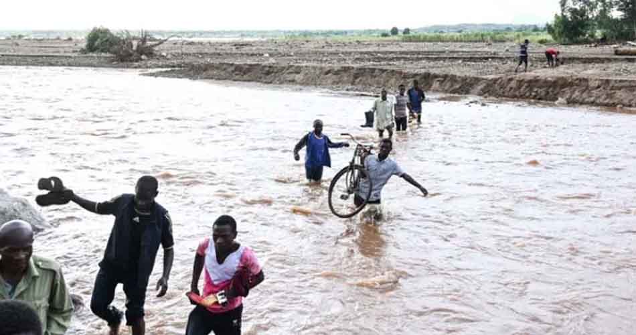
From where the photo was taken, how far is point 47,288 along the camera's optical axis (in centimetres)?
367

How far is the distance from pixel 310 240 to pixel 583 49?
41.3 metres

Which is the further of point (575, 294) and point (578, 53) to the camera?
point (578, 53)

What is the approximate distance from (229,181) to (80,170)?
3229mm

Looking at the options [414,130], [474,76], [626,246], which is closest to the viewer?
[626,246]

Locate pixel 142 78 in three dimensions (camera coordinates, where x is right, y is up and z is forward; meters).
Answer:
(-10.84, 5.49, 42.41)

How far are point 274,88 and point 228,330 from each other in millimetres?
31448

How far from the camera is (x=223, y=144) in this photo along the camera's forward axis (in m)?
18.0

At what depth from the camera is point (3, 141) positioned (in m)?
17.8

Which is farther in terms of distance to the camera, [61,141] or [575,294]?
[61,141]

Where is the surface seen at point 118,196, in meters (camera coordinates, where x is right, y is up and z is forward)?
(-1.54, -0.22, 5.28)

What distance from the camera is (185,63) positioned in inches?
1955

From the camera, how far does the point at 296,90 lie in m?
34.9

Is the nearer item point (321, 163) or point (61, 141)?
point (321, 163)

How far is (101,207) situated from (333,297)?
3009mm

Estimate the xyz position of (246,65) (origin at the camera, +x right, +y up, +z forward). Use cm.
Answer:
(-437, 620, 4162)

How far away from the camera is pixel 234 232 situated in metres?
4.70

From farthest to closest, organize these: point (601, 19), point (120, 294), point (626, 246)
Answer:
point (601, 19), point (626, 246), point (120, 294)

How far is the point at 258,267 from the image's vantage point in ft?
15.6

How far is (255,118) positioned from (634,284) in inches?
673

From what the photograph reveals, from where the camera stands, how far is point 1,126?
2066cm

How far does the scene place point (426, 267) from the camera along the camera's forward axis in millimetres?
8367

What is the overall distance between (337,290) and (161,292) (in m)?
2.91
